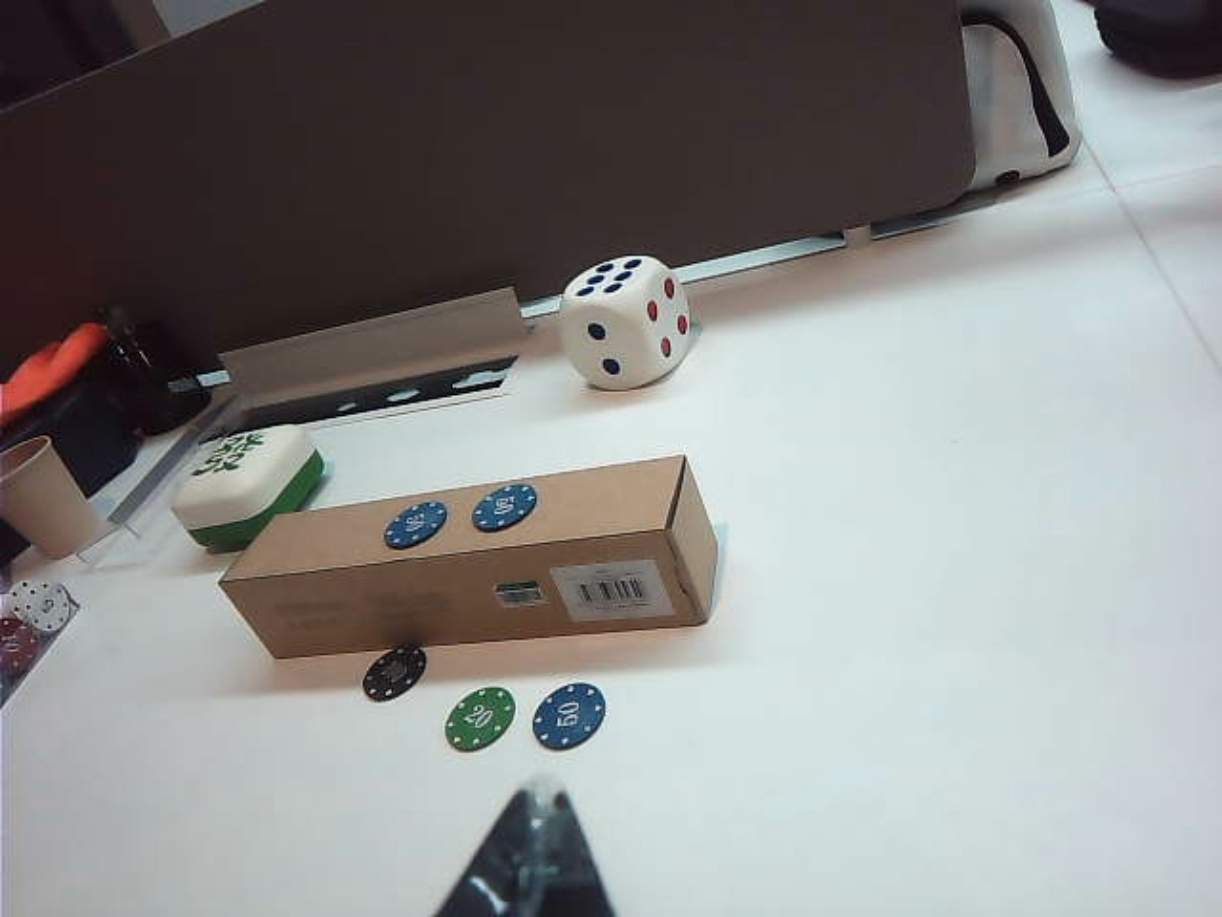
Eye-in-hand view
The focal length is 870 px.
Edge to edge, the box at (613,553) spans nine centimetres.
The die at (625,316) is approximately eleven centimetres in width.
Measured along its longest side, the box at (613,553) is about thirty centimetres.
By my estimate, the blue chip at (569,715) is forty-four centimetres from the camera.
The width across the green chip at (482,717) works out to four centimetres.
From the image, the width of the blue chip at (569,715) is estimated at four centimetres.
